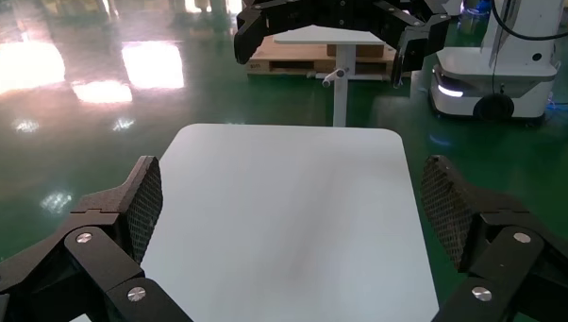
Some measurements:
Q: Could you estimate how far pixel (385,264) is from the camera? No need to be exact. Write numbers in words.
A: Seven hundred twenty millimetres
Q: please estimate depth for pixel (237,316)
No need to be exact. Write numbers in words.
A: Six hundred nineteen millimetres
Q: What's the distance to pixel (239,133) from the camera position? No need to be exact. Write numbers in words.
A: One thousand twenty-six millimetres
